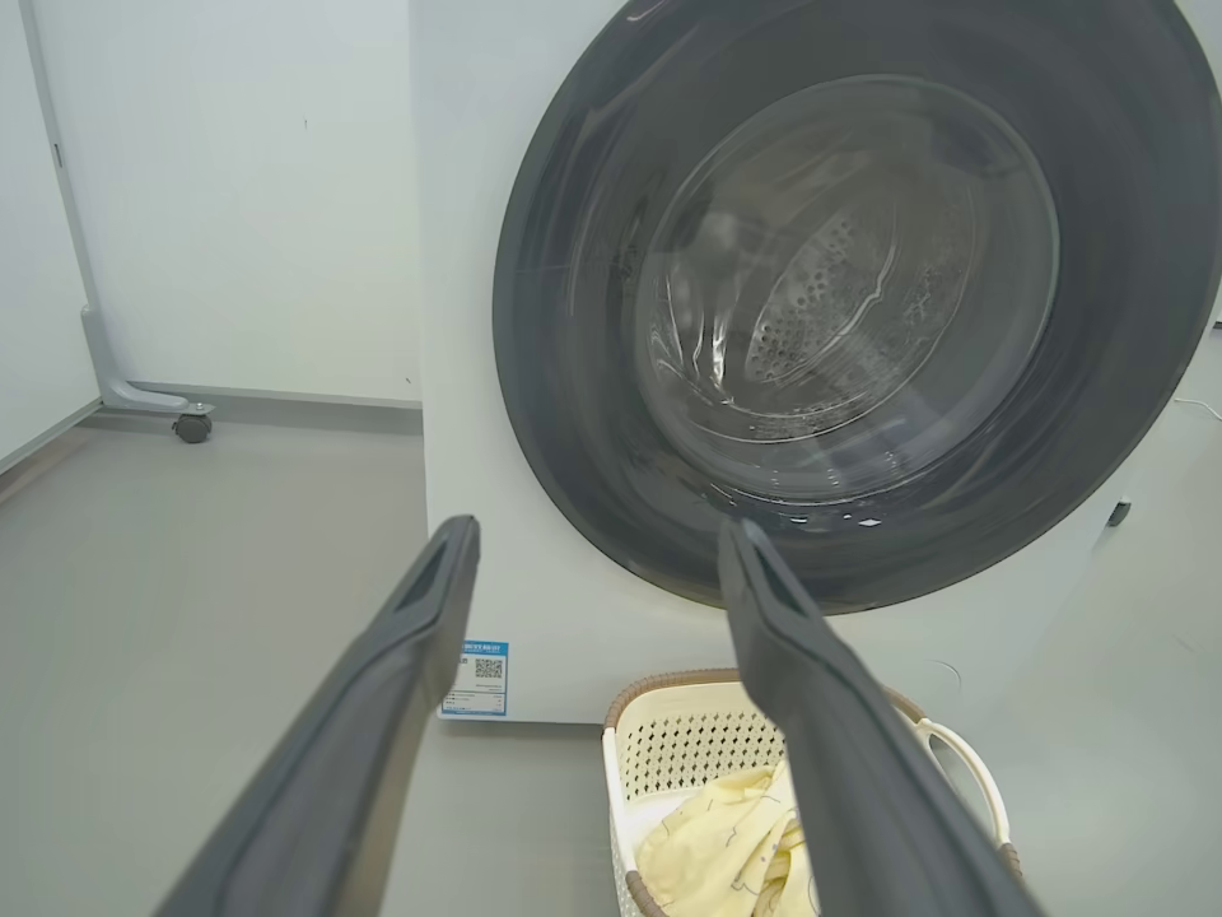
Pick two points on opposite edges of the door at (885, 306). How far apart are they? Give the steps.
True size ≈ 47.2 cm
Opposite edges: (493, 306), (1212, 306)
Apparent size = 1212 − 493 = 719 px
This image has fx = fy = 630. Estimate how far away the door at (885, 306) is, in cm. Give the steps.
Distance from the camera = focal length × true size ÷ apparent size = 630 × 47.2 ÷ 719 = 41.4 cm
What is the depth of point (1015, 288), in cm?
44.8
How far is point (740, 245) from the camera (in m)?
0.449
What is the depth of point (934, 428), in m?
0.502
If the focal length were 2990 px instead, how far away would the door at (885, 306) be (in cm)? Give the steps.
Distance from the camera = focal length × true size ÷ apparent size = 2990 × 47.2 ÷ 719 = 196.3 cm
